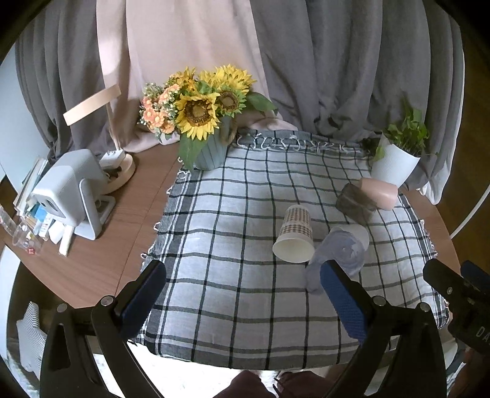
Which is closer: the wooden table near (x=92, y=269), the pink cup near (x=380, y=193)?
the wooden table
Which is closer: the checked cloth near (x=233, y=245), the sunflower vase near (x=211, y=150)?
the checked cloth
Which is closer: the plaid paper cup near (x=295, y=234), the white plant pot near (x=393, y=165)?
the plaid paper cup
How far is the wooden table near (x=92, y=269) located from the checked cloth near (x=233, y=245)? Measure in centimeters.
33.6 cm
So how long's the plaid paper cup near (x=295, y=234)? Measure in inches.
4.0 in
